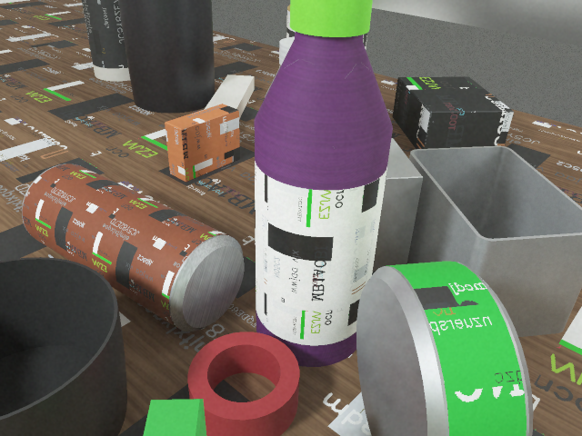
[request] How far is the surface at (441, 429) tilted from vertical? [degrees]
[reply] 21
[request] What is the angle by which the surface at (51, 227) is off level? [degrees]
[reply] 73
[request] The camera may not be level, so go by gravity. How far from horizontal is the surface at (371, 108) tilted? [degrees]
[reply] 64
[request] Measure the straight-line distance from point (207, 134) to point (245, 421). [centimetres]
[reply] 25.2
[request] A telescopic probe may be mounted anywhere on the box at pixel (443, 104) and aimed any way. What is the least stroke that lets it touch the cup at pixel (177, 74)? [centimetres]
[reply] 19.2
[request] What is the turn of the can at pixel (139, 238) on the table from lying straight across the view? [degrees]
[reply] 36
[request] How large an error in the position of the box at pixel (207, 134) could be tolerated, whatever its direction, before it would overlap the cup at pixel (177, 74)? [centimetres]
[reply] 10.6
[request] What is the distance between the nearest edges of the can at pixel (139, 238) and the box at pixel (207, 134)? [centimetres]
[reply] 7.4
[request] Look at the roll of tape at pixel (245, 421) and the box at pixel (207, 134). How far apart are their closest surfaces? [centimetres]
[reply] 18.9
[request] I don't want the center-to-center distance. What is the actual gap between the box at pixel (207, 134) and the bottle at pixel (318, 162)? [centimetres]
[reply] 15.2
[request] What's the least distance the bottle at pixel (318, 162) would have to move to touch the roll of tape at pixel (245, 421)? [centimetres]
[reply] 0.5
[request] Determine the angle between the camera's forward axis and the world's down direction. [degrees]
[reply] 58
